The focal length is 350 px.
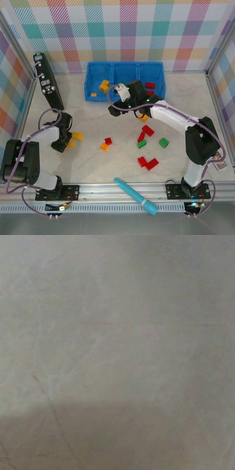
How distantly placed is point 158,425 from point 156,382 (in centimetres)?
1.2

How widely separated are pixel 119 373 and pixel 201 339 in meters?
0.02

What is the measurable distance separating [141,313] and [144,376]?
16 mm

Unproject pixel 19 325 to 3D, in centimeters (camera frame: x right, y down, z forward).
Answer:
(-2.3, -0.7, 8.1)

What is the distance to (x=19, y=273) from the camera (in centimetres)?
8.0

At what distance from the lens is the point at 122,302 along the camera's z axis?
86 mm

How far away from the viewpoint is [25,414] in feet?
0.27

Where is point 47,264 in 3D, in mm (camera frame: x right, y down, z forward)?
(-17, -21, 81)

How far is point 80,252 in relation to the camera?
8.2cm

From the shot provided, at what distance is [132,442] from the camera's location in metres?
0.09

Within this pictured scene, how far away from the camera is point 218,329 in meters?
0.09

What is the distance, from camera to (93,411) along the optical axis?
3.44 inches

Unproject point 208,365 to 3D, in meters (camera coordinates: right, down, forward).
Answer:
(0.023, 0.004, 0.093)

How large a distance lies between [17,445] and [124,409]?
0.094 feet

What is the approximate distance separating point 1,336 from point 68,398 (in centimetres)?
2.2

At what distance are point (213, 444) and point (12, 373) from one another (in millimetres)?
56

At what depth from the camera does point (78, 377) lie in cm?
8.5

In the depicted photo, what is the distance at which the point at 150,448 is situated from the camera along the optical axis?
9.2cm
